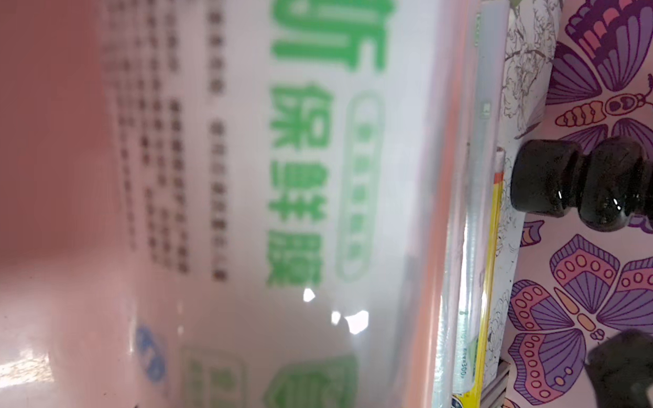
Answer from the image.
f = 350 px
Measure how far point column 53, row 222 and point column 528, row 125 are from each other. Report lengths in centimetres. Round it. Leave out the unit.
53
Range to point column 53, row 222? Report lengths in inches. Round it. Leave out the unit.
4
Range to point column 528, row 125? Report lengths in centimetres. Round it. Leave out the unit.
50
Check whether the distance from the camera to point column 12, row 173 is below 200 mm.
yep
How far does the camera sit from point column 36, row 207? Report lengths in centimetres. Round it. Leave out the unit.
11
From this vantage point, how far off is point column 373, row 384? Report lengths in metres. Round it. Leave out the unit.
0.06
